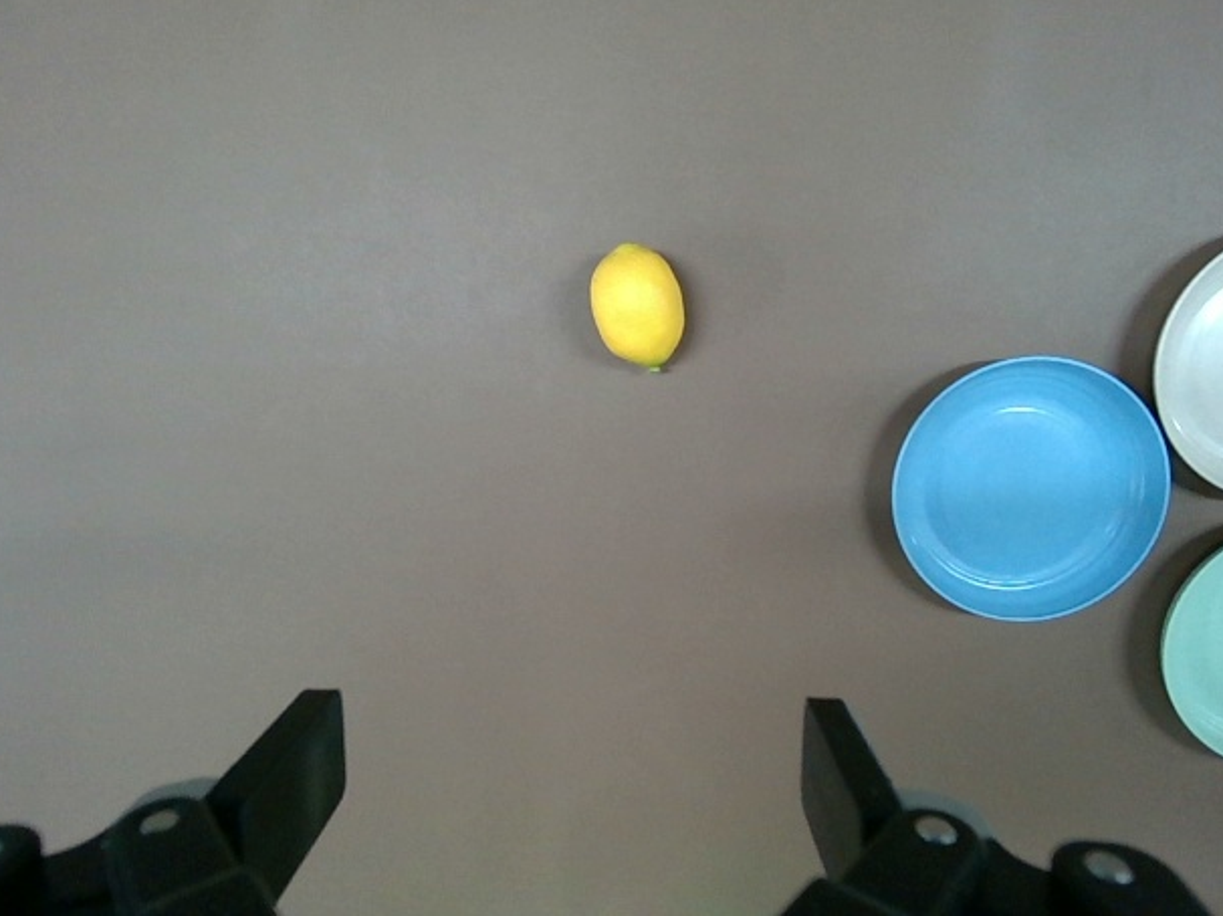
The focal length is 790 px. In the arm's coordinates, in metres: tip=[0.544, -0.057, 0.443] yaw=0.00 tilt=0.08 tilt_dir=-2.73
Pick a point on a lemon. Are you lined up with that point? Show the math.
Lemon: pixel (638, 301)
Where the gripper would land: (652, 452)
Error right in the picture ~ -0.006 m
Error up in the picture ~ 0.111 m
Picture right, in the arm's axes = (cos(yaw), sin(yaw)) = (cos(0.00), sin(0.00)) = (1.000, 0.000)
Picture up, in the arm's axes = (-sin(yaw), cos(yaw)) = (0.000, 1.000)
Move = error right * picture right + error up * picture up = -0.006 * (1.000, 0.000) + 0.111 * (0.000, 1.000) = (-0.006, 0.111) m
New position = tip + move = (0.544, -0.057) + (-0.006, 0.111) = (0.538, 0.054) m
Length of the move = sqrt((-0.006)**2 + 0.111**2) = 0.111 m
Lined up (within 0.02 m)? 0.111 >= 0.02, so no
